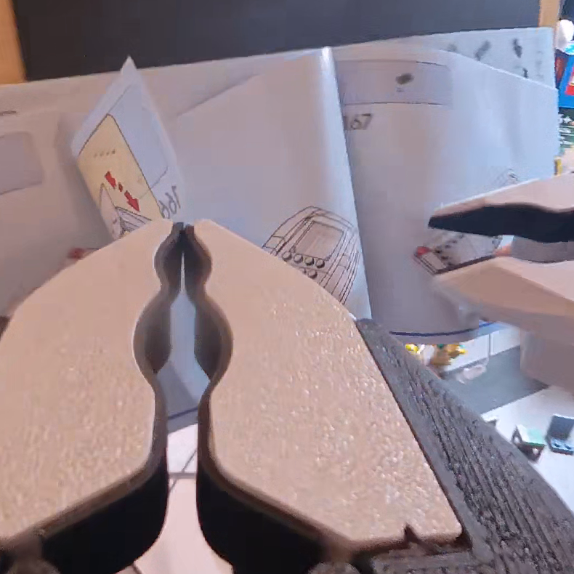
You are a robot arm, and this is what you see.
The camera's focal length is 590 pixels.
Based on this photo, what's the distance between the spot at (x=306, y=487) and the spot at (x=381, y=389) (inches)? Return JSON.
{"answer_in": 0.8}
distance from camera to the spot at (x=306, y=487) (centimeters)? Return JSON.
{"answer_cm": 7.2}
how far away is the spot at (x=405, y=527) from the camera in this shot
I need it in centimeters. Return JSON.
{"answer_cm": 7.0}
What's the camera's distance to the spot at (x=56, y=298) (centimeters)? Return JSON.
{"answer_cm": 9.5}
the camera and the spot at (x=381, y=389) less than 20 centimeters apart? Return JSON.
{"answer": true}
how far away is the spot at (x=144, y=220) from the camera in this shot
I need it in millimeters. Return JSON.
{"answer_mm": 189}
